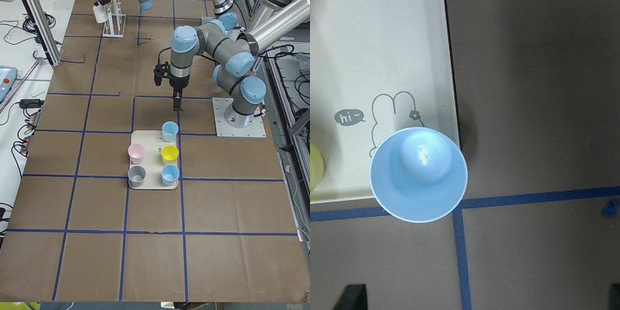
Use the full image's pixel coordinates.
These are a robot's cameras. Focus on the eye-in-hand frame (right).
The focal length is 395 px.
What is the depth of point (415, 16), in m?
0.358
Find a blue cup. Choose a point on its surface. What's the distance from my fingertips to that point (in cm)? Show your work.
Where the fingertips would meet: pixel (491, 292), depth ≈ 16.0 cm
Blue cup: pixel (418, 175), depth ≈ 37.0 cm
Ahead = object depth − fingertip depth = 37.0 − 16.0 = 21.0 cm
Right of the fingertips ≈ -5.3 cm
Down from the fingertips ≈ -3.3 cm
Distance = √(ahead² + right² + down²) = √(21.0² + (-5.3)² + (-3.3)²) = 21.9 cm
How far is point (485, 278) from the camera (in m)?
0.402
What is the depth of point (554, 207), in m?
0.390
